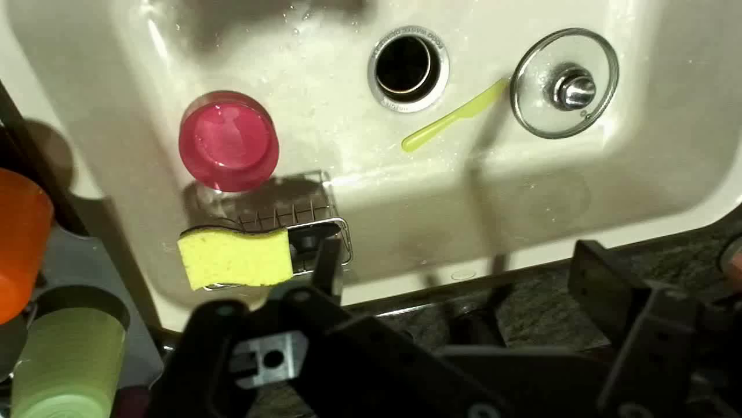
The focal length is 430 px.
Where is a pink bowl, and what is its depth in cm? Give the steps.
Position in the image: (228, 141)
Edges: (228, 91), (228, 191)
Span in pixels = 191 - 91 = 100 px
Real span ~ 12.9 cm
Distance = focal length * real span / span in pixels = 430 * 12.9 / 100 = 55.5 cm
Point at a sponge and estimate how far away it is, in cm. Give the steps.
Position in the image: (230, 256)
Edges: (182, 258), (290, 253)
Span in pixels = sqrt((290 - 182)**2 + (258 - 253)**2) = 108 px
Real span ~ 11.5 cm
Distance = focal length * real span / span in pixels = 430 * 11.5 / 108 = 45.8 cm
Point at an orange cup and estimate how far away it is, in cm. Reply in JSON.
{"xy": [26, 209], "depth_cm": 27.5}
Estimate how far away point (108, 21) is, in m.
0.458
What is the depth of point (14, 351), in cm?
29.3
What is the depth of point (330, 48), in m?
0.543
